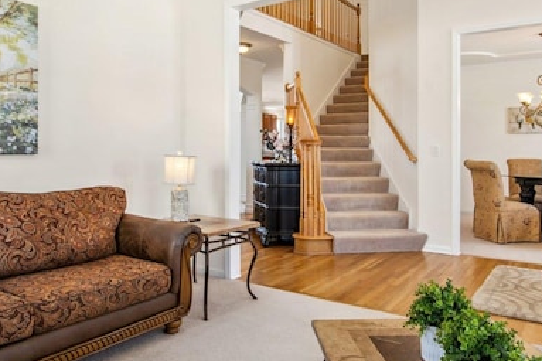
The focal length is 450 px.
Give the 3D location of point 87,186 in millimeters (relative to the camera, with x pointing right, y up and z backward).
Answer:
(-1458, -42, -3469)

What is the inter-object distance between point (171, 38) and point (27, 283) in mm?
2635

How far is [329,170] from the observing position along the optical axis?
6415mm

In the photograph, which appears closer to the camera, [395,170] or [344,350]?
[344,350]

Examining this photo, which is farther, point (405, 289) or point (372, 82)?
point (372, 82)

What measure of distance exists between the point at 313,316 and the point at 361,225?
258 cm

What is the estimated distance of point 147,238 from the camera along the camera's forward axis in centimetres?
292

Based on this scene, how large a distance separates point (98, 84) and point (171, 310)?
1.89 meters

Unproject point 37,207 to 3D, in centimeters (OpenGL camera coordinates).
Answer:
(-146, -17, -273)

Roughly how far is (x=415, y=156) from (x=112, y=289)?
4.21 m

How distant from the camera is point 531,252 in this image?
17.8ft

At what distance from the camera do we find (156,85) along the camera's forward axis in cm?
401

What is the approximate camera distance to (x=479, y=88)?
8154mm

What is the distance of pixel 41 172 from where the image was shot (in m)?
3.14

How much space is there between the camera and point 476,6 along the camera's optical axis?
5.06 meters

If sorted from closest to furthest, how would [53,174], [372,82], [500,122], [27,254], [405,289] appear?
1. [27,254]
2. [53,174]
3. [405,289]
4. [372,82]
5. [500,122]

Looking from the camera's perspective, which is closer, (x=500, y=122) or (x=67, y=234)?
(x=67, y=234)

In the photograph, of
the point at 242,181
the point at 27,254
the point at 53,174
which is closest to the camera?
the point at 27,254

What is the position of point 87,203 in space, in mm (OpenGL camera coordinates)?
(-1257, -152, -2997)

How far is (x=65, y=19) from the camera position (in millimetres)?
3227

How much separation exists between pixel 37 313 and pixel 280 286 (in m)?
2.21

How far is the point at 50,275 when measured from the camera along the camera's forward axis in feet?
8.25

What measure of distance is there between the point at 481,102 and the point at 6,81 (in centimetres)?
768
